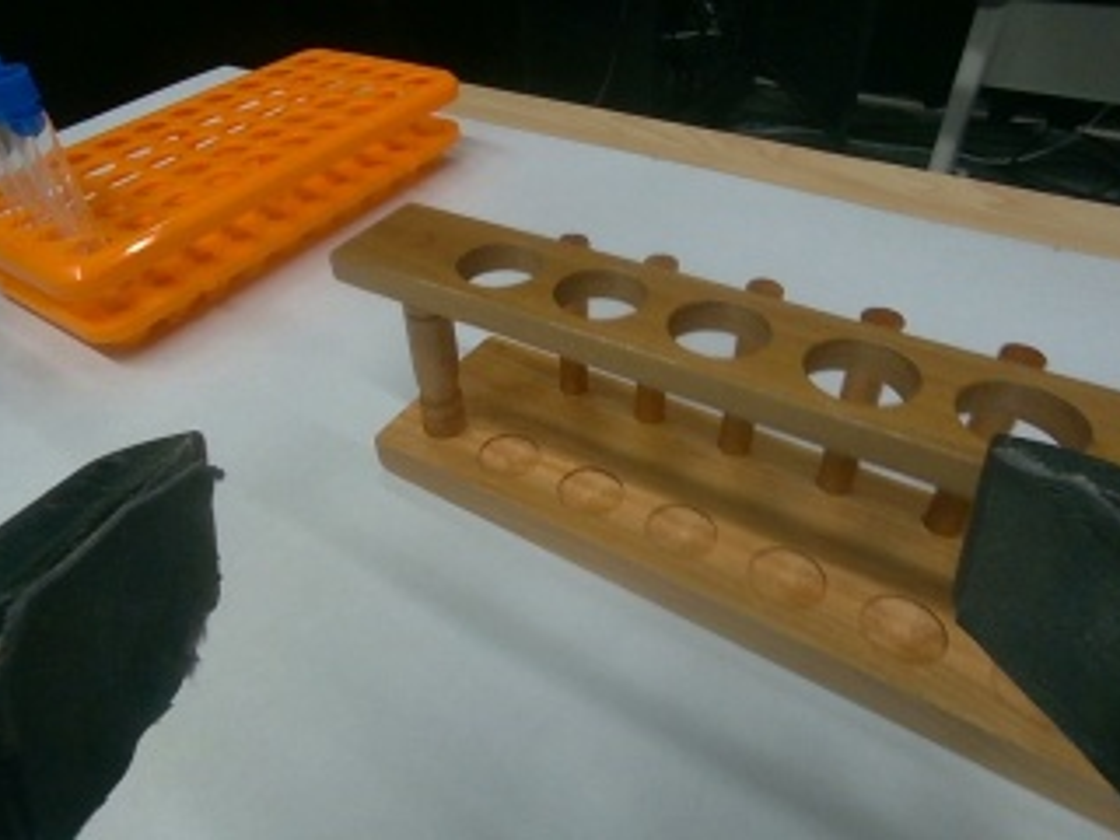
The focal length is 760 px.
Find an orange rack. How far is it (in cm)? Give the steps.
Location: (246, 166)
Opposite edges: (1, 287), (451, 101)
Apparent size = sqrt((451 - 1)^2 + (287 - 101)^2) = 487 px
Physical size ≈ 23.9 cm
Distance from the camera = focal length * physical size / apparent size = 760 * 23.9 / 487 = 37.3 cm
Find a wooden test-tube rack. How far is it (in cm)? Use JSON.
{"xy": [722, 439], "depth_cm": 23.6}
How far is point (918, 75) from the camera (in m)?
1.884
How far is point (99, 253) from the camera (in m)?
0.298
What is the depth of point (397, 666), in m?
0.208
